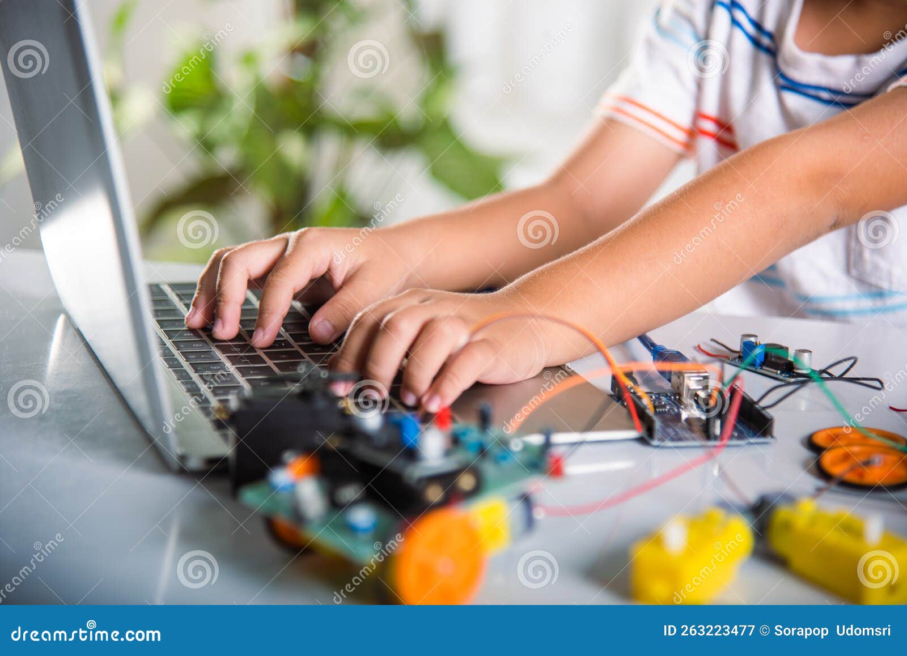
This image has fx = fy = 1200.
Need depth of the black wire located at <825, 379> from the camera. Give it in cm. Depth: 63.2 centimeters.
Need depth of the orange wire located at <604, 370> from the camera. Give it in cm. It's roughly 62.0 centimeters from the lens.
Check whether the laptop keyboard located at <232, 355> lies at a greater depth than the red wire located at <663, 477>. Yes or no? Yes.
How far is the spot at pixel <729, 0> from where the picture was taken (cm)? About 86.0 centimeters from the camera.
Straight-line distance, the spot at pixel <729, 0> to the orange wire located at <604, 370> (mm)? Looks like 372 millimeters.
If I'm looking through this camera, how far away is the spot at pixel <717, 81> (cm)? About 88.0 centimeters.
